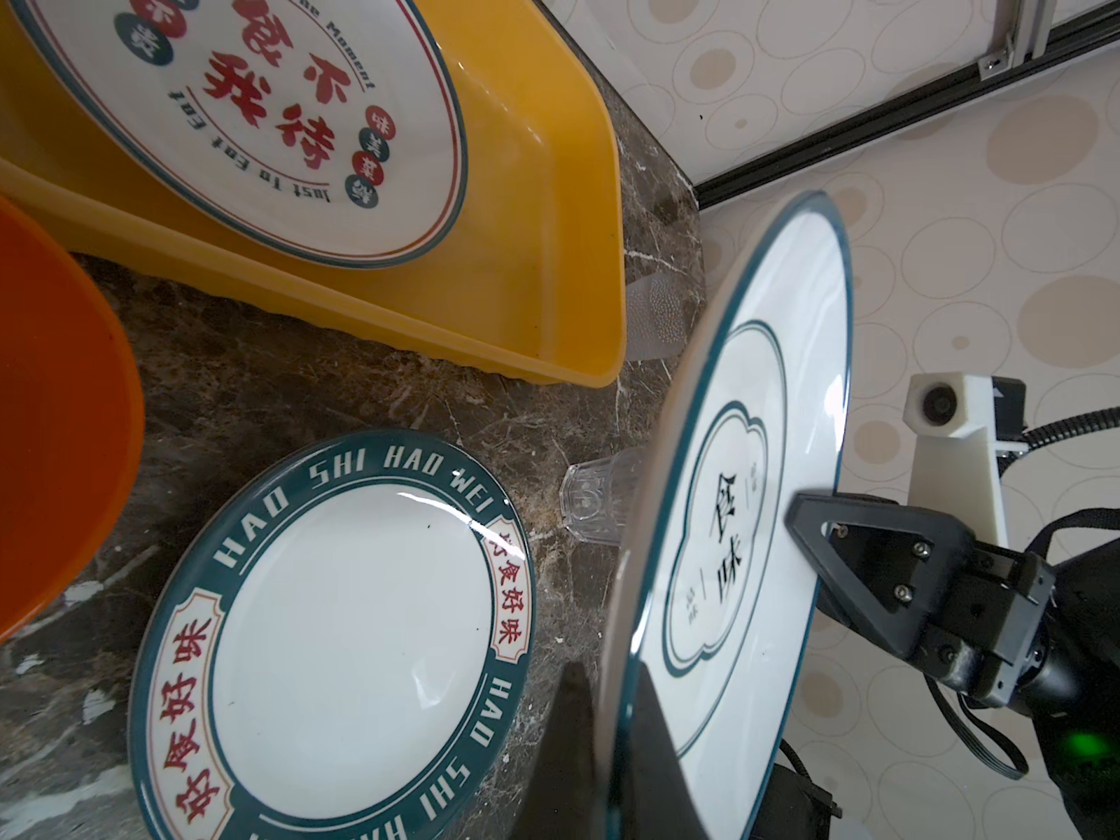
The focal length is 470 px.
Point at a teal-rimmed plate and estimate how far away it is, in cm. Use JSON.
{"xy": [334, 663], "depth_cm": 22.5}
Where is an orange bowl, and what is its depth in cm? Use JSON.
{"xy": [40, 407], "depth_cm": 12.3}
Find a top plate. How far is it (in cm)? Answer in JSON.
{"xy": [282, 106], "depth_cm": 24.0}
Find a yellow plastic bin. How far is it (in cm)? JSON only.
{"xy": [506, 295], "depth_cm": 37.3}
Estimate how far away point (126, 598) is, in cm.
18.3
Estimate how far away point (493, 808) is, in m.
0.31
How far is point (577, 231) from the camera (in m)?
0.41
